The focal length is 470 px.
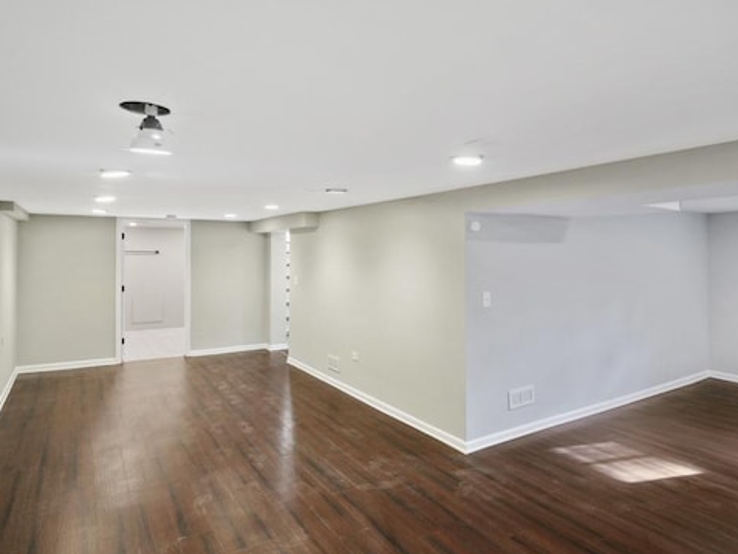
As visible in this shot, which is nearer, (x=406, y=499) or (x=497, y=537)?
(x=497, y=537)

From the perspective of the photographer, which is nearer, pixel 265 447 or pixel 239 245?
pixel 265 447

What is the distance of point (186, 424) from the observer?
496cm

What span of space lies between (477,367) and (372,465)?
1225 millimetres

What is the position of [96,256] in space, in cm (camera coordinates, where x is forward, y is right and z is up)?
(787, -423, 32)

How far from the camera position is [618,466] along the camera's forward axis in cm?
362

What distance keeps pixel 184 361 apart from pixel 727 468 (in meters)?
7.48

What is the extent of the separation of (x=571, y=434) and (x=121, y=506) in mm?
3739

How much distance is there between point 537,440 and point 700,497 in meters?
1.37

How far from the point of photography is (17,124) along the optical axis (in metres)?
2.36

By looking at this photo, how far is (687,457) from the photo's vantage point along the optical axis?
3.73 metres

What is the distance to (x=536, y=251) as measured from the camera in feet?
14.5

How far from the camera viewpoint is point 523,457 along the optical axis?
3.87 meters

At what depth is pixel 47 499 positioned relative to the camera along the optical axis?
3502mm

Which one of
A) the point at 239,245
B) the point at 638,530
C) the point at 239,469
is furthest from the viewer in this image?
the point at 239,245

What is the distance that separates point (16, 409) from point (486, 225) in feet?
18.2

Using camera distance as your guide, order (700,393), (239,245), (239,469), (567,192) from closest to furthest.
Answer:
(567,192), (239,469), (700,393), (239,245)

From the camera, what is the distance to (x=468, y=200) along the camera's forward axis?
4.04m

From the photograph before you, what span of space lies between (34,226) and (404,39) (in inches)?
312

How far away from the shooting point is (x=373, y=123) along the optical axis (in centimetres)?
219

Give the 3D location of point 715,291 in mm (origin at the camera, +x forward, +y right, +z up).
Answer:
(6104, 4826, -202)

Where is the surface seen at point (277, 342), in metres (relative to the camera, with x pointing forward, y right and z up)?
(9.11, -1.69, -1.25)
